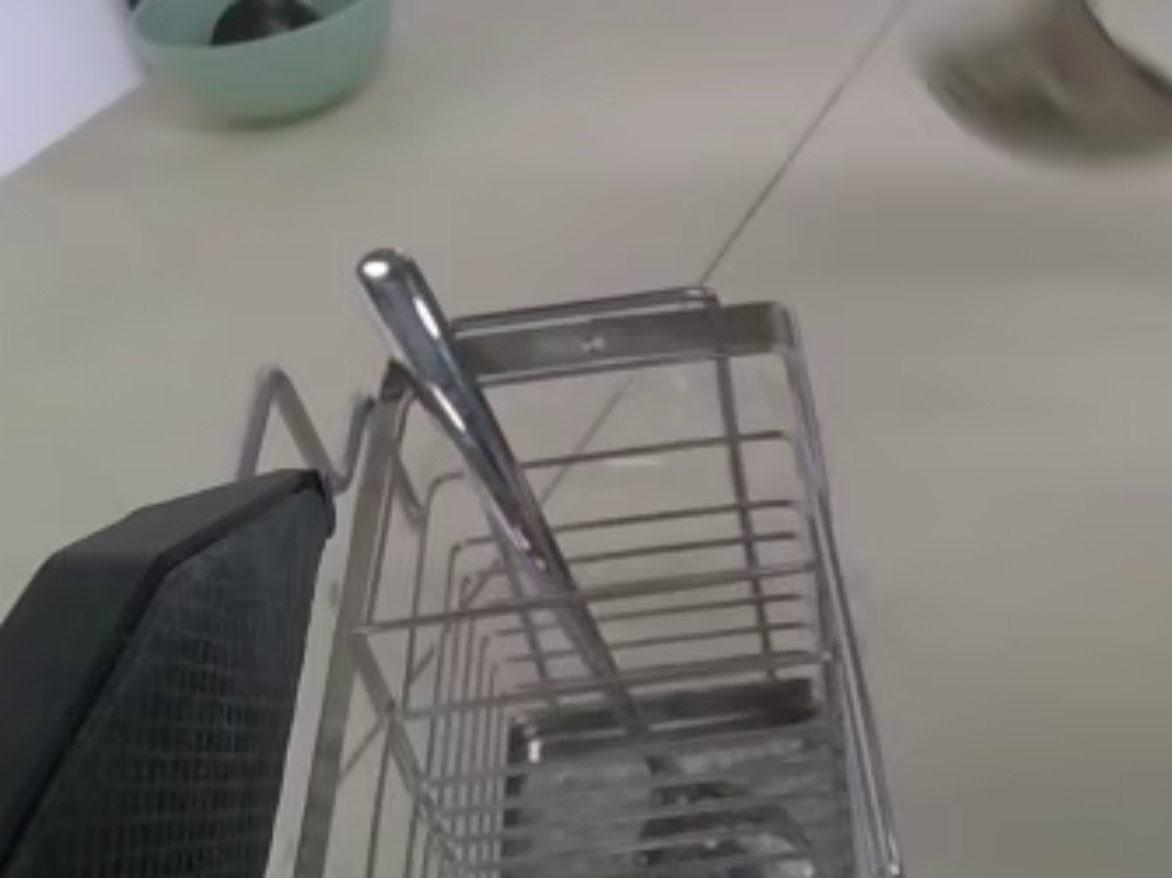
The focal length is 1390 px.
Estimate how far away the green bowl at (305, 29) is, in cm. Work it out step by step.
True size ≈ 12.0 cm
Edges: (150, 61), (390, 13)
Apparent size = sqrt((390 - 150)^2 + (61 - 13)^2) = 245 px
Distance from the camera = focal length * true size / apparent size = 1390 * 12.0 / 245 = 68.1 cm
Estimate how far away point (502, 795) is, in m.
0.336
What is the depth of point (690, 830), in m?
0.319
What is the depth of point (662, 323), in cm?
26.9
